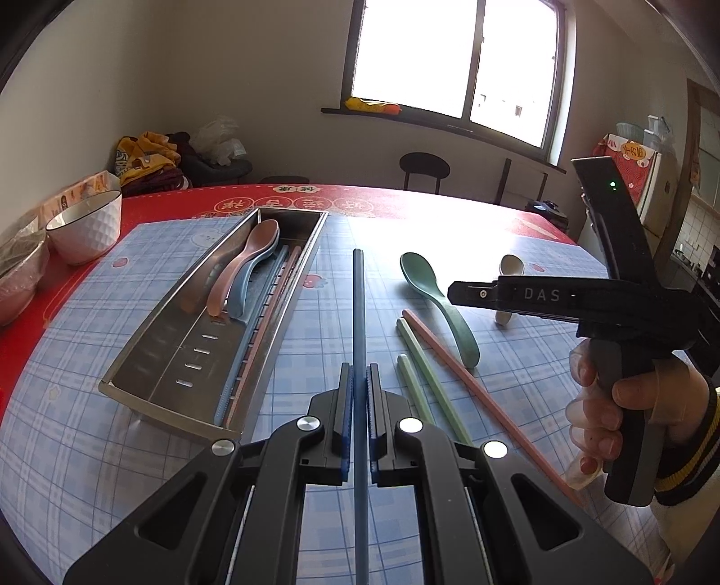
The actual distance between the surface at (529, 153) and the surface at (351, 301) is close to 1725 millimetres.
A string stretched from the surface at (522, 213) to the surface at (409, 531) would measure 791 millimetres.
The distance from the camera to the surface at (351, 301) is 255 millimetres.
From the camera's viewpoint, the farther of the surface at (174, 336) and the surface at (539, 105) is the surface at (539, 105).
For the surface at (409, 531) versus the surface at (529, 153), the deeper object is the surface at (529, 153).
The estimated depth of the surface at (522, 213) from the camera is 657 millimetres.
